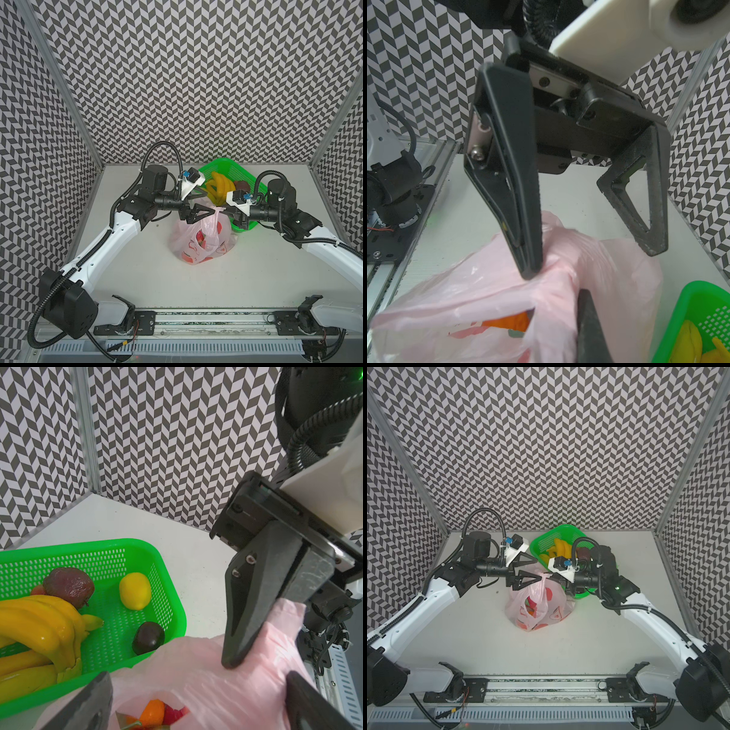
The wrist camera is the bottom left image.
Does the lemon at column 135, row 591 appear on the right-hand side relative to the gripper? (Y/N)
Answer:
N
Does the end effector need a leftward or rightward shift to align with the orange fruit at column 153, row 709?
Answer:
left
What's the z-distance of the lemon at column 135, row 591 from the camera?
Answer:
416 mm
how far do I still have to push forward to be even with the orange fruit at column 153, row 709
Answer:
109 mm
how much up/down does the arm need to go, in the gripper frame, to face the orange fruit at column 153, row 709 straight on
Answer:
down 211 mm
